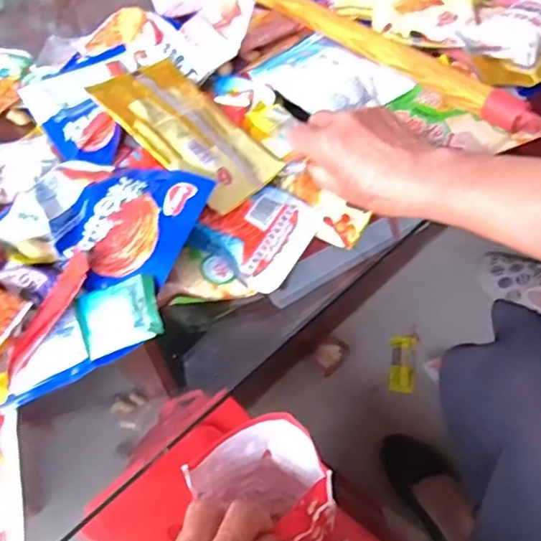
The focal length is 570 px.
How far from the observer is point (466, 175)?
37.4 cm

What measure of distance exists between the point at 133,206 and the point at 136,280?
0.061 metres

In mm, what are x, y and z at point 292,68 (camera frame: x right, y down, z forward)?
(21, -193, 545)

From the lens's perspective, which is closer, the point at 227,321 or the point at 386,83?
the point at 386,83

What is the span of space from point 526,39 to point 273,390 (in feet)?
2.005

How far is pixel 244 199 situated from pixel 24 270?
182mm

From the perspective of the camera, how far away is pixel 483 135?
0.491m

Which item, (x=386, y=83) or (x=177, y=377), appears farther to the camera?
(x=177, y=377)

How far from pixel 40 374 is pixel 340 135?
0.281 metres

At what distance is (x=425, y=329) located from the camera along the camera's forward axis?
0.967 meters

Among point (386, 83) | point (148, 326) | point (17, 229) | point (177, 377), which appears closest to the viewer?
point (148, 326)

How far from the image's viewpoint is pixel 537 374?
1.340ft

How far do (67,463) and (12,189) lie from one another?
0.484 m

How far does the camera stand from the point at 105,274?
0.413 meters

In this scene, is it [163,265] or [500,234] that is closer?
[500,234]

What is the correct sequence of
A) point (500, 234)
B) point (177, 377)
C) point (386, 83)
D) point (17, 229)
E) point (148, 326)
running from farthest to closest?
point (177, 377) > point (386, 83) > point (17, 229) > point (148, 326) > point (500, 234)

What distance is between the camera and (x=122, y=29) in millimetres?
601

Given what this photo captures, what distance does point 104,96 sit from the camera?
0.467 meters

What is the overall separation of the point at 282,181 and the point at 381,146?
0.379 feet

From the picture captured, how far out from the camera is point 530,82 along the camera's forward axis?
55.5cm

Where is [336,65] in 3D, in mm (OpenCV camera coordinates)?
(62, -195, 543)

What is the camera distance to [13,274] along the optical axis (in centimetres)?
42.4

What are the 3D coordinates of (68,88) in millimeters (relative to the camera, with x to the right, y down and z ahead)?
(-193, -174, 547)
